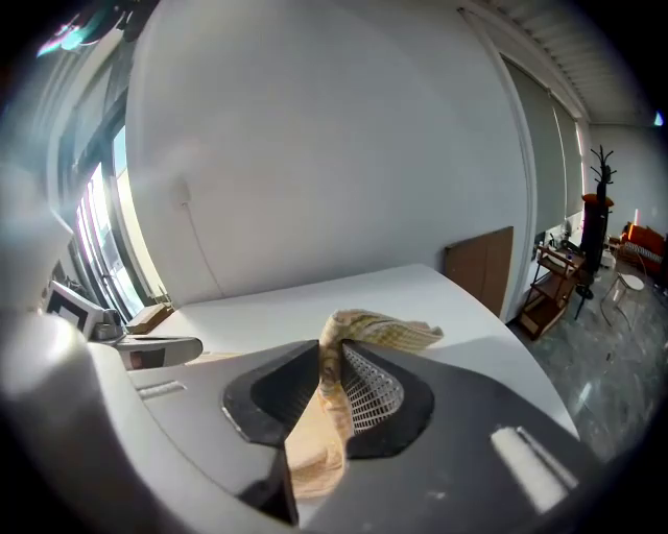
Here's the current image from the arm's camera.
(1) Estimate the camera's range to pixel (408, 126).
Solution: 45.4 cm
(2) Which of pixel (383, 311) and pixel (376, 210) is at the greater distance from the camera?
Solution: Pixel (376, 210)
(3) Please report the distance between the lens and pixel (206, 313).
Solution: 51.9 cm
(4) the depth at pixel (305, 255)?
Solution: 60.7 cm
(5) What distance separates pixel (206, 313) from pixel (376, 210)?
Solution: 78.9 cm
